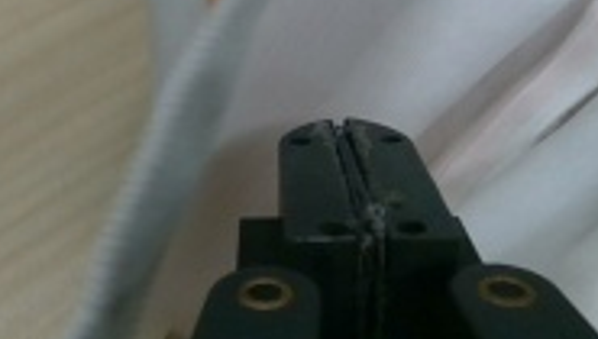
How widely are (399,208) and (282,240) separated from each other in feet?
0.049

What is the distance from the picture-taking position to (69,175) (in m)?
0.210

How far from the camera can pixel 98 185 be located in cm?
21.0

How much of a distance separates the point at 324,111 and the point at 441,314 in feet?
0.256

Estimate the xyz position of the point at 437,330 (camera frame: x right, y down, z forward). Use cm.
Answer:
(1.5, 1.7, 7.7)

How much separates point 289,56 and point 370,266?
0.210 feet

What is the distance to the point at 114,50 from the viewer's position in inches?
9.30

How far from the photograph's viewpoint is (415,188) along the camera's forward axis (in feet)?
0.297

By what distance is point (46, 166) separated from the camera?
210 mm

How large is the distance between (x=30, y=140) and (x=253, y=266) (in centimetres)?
15.7

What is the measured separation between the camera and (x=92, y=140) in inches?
8.56

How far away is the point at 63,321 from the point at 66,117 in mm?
66

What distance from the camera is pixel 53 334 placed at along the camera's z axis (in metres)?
0.186

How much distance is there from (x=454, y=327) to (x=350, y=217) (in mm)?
19

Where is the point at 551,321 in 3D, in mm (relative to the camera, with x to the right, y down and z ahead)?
(24, 14, 68)

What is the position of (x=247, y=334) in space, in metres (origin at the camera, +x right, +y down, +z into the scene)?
(-0.005, 0.015, 0.066)

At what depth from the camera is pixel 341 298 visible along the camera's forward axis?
81 millimetres

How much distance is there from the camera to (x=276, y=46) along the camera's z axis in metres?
0.132
